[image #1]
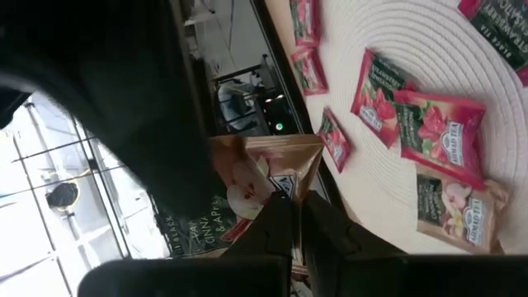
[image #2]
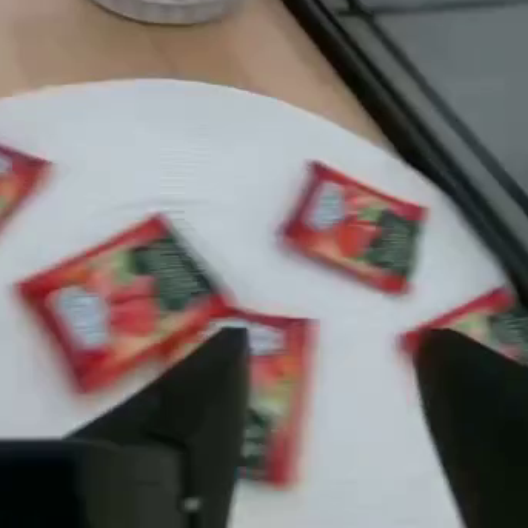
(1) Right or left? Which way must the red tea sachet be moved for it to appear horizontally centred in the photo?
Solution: Right
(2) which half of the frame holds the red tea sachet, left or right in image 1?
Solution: Right
